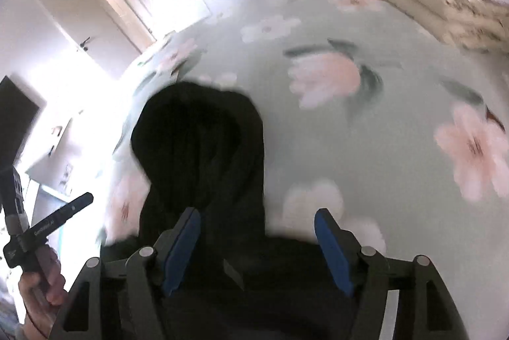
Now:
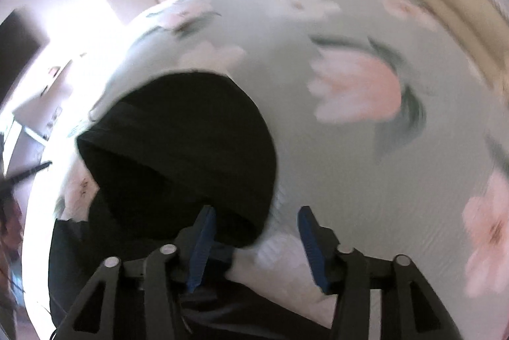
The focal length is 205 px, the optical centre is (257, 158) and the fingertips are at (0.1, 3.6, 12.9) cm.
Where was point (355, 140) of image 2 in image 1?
[331, 114]
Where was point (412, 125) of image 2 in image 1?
[372, 92]
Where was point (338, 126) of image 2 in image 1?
[316, 109]
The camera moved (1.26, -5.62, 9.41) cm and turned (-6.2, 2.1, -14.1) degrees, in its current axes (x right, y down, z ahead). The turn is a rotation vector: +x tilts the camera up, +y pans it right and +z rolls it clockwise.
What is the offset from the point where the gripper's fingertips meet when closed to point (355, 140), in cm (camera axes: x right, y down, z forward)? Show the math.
In image 1: (331, 114)
Lens distortion: small
Without the rotation = (331, 114) rotated by (6.2, -2.1, 14.1) degrees = (336, 110)
Parallax in y = 110 - 140 = -30 px
Pixels from centre = 110 - 158 = -48 px
Depth = (focal length · move down - pixels from centre · move ahead) / parallax = (205 · (-5.62) - (-48) · 9.41) / (-30) = (-1152.1 - (-451.68)) / (-30) = -700.42 / (-30) = 23.3 cm
Right of the camera ≈ 12.1 cm
Down from the camera ≈ -2.2 cm
Offset = (right, down, depth) - fingertips = (12.1, -2.2, 23.3) - (0.1, 3.6, 12.9) = (12.0, -5.8, 10.4) cm
If I closed now, would that point be between the fingertips? no
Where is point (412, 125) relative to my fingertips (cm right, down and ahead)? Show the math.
In image 1: (372, 92)
Lens distortion: too large to triangulate
Depth ≈ 22.0 cm
Right of the camera ≈ 21.4 cm
Down from the camera ≈ -4.6 cm
Offset = (right, down, depth) - fingertips = (21.4, -4.6, 22.0) - (0.1, 3.6, 12.9) = (21.3, -8.2, 9.1) cm
If I closed now, would that point be between the fingertips? no
